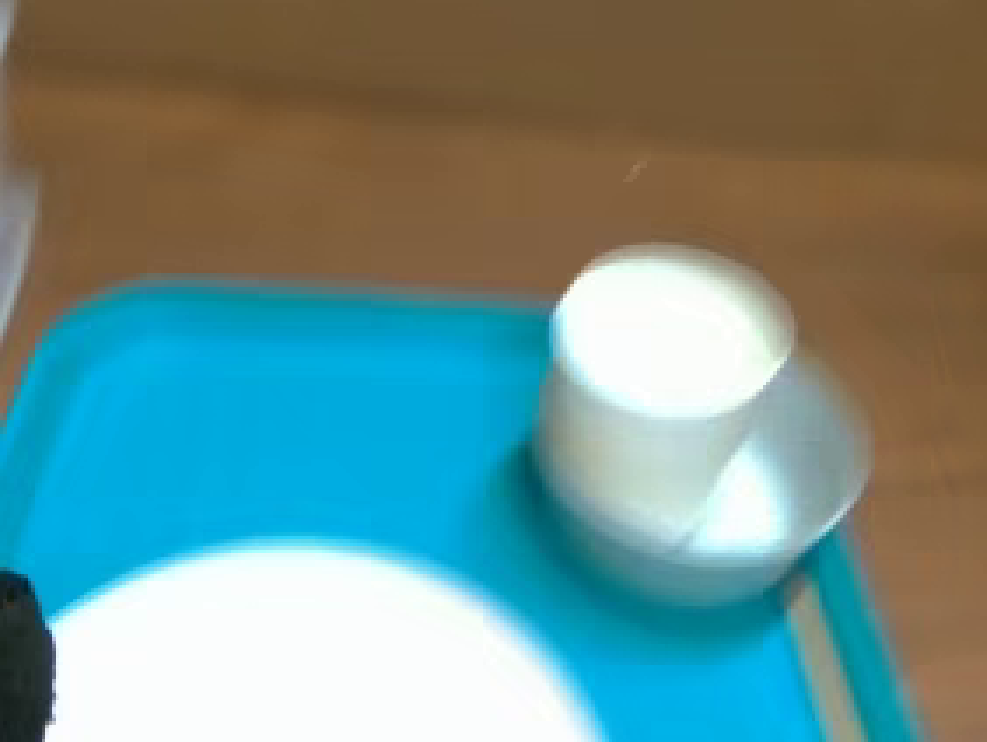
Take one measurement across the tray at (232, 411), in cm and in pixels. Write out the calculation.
Real size ≈ 33.4 cm
Edges: (32, 365), (906, 706)
Size in the image = √((906 - 32)² + (706 - 365)²) = 938 px
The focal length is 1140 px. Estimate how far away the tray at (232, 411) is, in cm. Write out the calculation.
Depth = focal length · real size / size in the image = 1140 · 33.4 / 938 = 40.6 cm
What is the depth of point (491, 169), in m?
0.629
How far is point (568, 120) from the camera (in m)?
0.683
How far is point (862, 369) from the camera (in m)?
0.542
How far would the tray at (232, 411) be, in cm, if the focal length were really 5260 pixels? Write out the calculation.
Depth = focal length · real size / size in the image = 5260 · 33.4 / 938 = 187.3 cm
